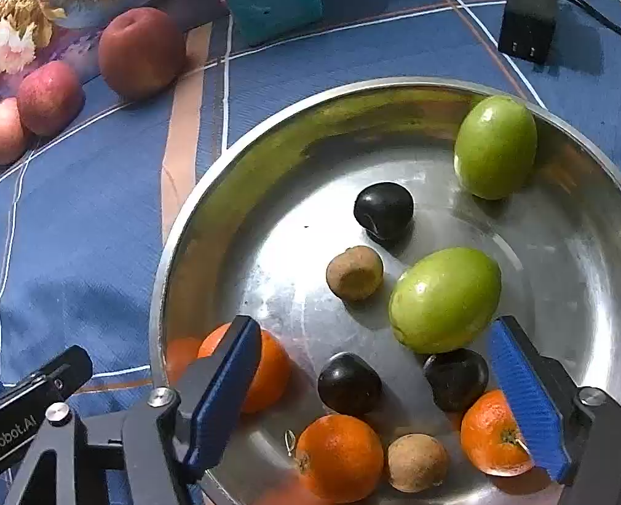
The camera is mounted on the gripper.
Farther one, the point at (x=524, y=205) or the point at (x=339, y=190)?
=> Comparing the point at (x=339, y=190) and the point at (x=524, y=205), the more distant object is the point at (x=339, y=190).
Camera-to-point at (x=293, y=182) range?
=> The range from the camera to the point at (x=293, y=182) is 20.3 centimetres.
When you look at this photo, can you tell me which of the two, the point at (x=601, y=44) or the point at (x=404, y=203), is positioned farther away from the camera that took it?
=> Comparing the point at (x=601, y=44) with the point at (x=404, y=203), the object at greater depth is the point at (x=601, y=44).
Guess how far the point at (x=505, y=33) is from the lens.
=> The estimated depth of the point at (x=505, y=33) from the camera is 19.9 centimetres.
Please give distance of the point at (x=404, y=203) from the point at (x=293, y=182).
=> The real-world distance between the point at (x=404, y=203) and the point at (x=293, y=182) is approximately 6.5 centimetres.
Looking at this photo, what's the depth of the point at (x=565, y=80)?
=> Measured from the camera, the point at (x=565, y=80) is 19.5 centimetres away.
Distance from the point at (x=524, y=205) to the point at (x=505, y=33)?
=> From the point at (x=505, y=33) to the point at (x=524, y=205) it is 13.2 centimetres.
